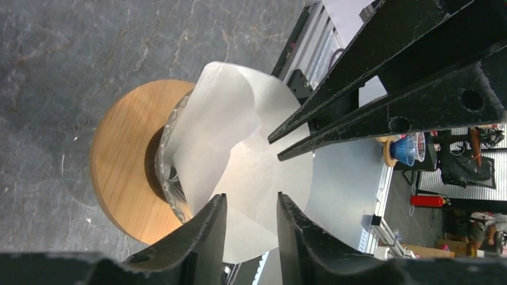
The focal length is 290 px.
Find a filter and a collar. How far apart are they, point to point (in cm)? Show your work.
Filter: pixel (254, 169), depth: about 18.5 cm
Collar: pixel (122, 169), depth: about 17.8 cm
Offset in the image plane: about 8.0 cm
Depth offset = 18.5 - 17.8 = 0.7 cm
Distance = sqrt(offset in the image plane^2 + depth offset^2) = sqrt(8.0^2 + 0.7^2) = 8.0 cm
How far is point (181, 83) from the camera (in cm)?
20.9
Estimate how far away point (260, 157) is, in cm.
18.5
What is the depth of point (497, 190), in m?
3.40
